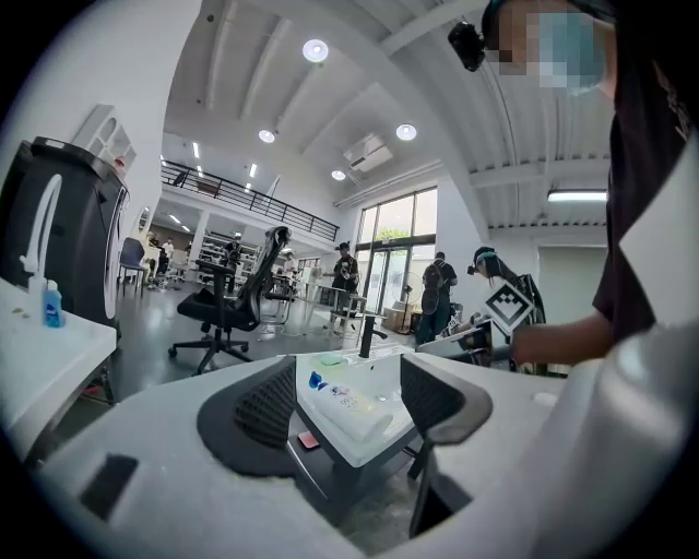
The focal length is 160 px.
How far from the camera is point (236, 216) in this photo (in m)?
4.800

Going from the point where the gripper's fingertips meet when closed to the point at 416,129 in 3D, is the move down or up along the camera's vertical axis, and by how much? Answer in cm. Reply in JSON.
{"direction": "up", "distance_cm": 409.8}

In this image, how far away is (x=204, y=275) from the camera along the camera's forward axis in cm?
462.4

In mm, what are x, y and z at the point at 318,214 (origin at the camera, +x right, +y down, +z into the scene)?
(-1416, -2729, 7047)

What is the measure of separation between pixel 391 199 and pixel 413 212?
4.376 ft

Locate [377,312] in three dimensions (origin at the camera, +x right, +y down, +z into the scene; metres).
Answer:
(0.929, 1.276, 5.534)

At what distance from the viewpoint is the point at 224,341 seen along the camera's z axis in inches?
41.38

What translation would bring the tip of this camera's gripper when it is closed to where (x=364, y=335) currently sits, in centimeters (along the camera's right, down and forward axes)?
(5.1, 20.2, 56.4)

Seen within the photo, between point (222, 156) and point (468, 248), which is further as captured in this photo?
point (222, 156)

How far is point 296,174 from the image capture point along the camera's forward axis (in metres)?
6.121

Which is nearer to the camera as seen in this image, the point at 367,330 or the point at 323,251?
the point at 367,330

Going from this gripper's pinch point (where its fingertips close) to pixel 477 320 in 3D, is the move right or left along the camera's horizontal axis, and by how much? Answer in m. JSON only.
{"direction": "right", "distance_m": 0.189}

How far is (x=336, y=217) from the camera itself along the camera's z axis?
7645mm

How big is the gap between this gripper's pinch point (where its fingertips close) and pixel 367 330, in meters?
0.593

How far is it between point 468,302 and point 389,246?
10.552 feet

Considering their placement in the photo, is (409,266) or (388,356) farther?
(409,266)

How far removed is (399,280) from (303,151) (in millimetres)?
6371

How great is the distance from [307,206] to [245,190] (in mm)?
2605

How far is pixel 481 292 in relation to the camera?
3084 mm

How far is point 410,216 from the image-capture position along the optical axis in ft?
17.382

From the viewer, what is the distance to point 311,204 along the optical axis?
6.815m

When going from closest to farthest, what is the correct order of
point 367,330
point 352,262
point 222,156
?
point 367,330, point 352,262, point 222,156

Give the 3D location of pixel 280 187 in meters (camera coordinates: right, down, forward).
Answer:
(-2.802, -3.548, 5.877)

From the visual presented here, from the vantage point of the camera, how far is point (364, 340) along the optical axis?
67.0cm

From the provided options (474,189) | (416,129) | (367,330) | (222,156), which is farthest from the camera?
(222,156)

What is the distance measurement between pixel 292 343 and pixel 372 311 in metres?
4.152

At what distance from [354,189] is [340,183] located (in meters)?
0.866
